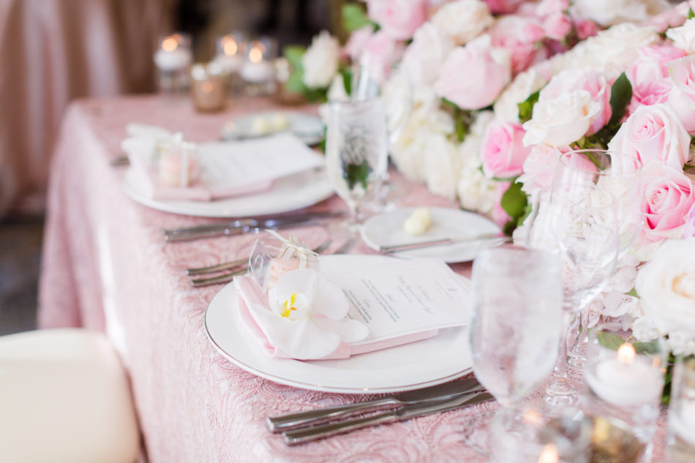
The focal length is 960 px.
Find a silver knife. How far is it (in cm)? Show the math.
Position in the image: (369, 405)
Edges: (268, 426), (479, 383)
Apparent size = √((479 - 268)² + (426 - 383)²) = 215 px
Physical size ≈ 19.5 cm
Depth = focal length · physical size / apparent size = 960 · 19.5 / 215 = 87.1 cm
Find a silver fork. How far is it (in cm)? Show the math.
Position in the image: (242, 270)
Edges: (191, 283), (343, 245)
Apparent size = √((343 - 191)² + (283 - 245)²) = 157 px
Physical size ≈ 18.5 cm
Depth = focal length · physical size / apparent size = 960 · 18.5 / 157 = 113.1 cm
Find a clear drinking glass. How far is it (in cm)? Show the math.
Position in the image: (606, 186)
Edges: (582, 366), (610, 151)
Apparent size = √((610 - 582)² + (366 - 151)²) = 217 px
Physical size ≈ 20.8 cm
Depth = focal length · physical size / apparent size = 960 · 20.8 / 217 = 92.0 cm
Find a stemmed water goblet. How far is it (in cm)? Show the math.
Position in the image: (515, 329)
Edges: (503, 458), (519, 249)
Apparent size = √((519 - 503)² + (458 - 249)²) = 210 px
Physical size ≈ 17.1 cm
Depth = focal length · physical size / apparent size = 960 · 17.1 / 210 = 78.2 cm
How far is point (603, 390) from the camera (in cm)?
76.8
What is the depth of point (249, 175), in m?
1.458
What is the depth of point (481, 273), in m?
0.784
